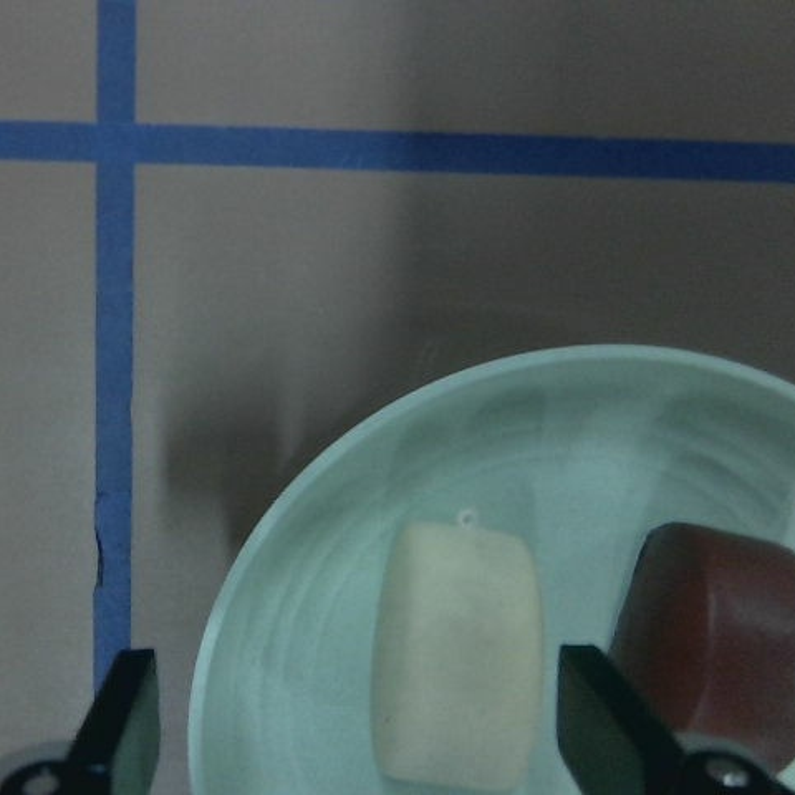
To bring the tool in line with the green plate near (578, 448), nudge it right.
Ignoring sideways offset, the green plate is ahead of the fingertips along the tool axis by 4.3 cm.
